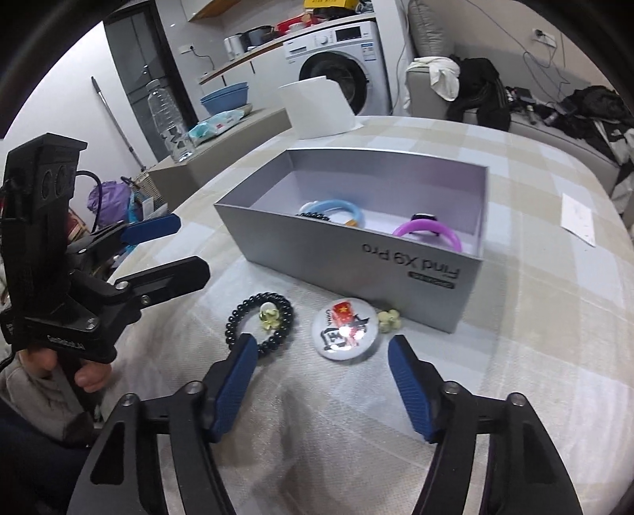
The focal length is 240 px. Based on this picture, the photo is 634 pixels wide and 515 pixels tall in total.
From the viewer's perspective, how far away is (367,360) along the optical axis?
132mm

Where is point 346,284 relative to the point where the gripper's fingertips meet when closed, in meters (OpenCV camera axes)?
(0.013, -0.030, 0.023)

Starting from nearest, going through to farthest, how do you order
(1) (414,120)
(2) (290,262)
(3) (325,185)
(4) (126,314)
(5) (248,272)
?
(4) (126,314), (2) (290,262), (5) (248,272), (3) (325,185), (1) (414,120)

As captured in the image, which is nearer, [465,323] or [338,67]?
[465,323]

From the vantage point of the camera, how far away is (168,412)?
60 mm

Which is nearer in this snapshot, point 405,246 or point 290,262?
point 405,246

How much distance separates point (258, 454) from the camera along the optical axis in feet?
0.35

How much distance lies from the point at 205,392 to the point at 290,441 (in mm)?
66

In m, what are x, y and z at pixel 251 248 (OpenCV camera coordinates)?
(-0.059, -0.021, 0.190)

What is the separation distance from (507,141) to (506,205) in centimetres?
23.6

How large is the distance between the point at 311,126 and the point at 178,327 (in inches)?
15.82

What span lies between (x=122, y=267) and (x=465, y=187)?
44.0 cm

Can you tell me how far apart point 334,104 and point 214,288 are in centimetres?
39.2

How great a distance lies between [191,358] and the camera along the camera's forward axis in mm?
157

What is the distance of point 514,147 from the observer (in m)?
0.27

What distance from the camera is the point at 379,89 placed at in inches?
40.08

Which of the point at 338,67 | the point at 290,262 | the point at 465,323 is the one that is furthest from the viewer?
the point at 338,67

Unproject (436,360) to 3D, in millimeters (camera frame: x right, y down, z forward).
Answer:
(63, 48, 122)

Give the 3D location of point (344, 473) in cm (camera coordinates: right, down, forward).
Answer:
(1.0, 10.0, 9.2)

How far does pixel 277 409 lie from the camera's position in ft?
0.40

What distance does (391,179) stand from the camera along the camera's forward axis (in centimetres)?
18.1

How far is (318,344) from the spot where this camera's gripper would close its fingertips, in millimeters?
14

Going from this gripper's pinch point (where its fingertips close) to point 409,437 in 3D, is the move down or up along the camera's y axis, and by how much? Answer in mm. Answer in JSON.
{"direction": "down", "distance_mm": 46}

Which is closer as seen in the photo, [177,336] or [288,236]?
[288,236]

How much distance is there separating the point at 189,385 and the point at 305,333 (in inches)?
3.52

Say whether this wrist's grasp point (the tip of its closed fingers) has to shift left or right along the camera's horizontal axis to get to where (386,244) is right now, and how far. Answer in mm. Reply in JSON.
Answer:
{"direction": "right", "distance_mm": 27}

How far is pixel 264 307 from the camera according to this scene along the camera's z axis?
0.536 feet
